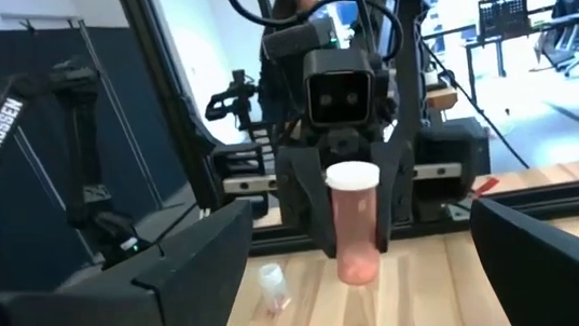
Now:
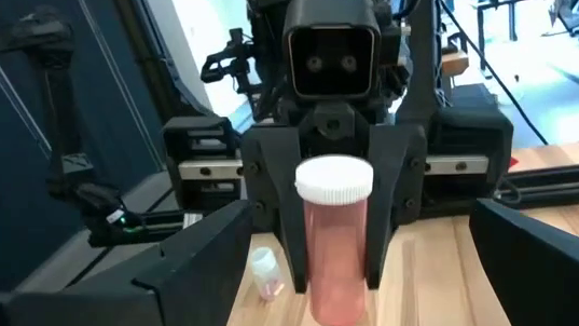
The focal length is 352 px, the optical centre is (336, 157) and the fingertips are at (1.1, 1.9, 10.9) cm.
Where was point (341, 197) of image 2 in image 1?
[358, 185]
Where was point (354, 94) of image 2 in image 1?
[356, 121]
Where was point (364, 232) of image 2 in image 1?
[375, 213]
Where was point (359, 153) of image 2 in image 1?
[367, 160]
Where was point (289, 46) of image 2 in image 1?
[308, 88]
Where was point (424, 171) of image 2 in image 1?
[412, 176]
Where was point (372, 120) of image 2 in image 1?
[371, 139]
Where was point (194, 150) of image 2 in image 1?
[232, 170]
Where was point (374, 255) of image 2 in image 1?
[382, 230]
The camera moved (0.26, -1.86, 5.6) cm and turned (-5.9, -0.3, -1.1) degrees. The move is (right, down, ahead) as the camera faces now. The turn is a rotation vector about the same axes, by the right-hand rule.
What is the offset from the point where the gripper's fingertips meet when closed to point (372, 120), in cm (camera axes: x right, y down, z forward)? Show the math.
Match in image 1: (371, 139)
Lens distortion: small
With the camera's turn undone = (371, 139) rotated by (5.9, 0.3, 1.1) degrees = (374, 103)
Disparity in y = 103 − 120 = -17 px
Pixels from centre = 103 − 157 = -54 px
Depth = (focal length × move down − pixels from centre × move ahead) ÷ disparity = (352 × (-1.86) − (-54) × 5.6) ÷ (-17) = (-654.72 − (-302.4)) ÷ (-17) = -352.32 ÷ (-17) = 20.7 cm
Right of the camera = (x − centre x) × depth ÷ focal length = (372 − 336) × 20.7 ÷ 352 = 2.1 cm
Down from the camera = (y − centre y) × depth ÷ focal length = (120 − 157) × 20.7 ÷ 352 = -2.2 cm
Offset = (right, down, depth) − fingertips = (2.1, -2.2, 20.7) − (1.1, 1.9, 10.9) = (1.0, -4.1, 9.8) cm
Is that point where the fingertips would close? no
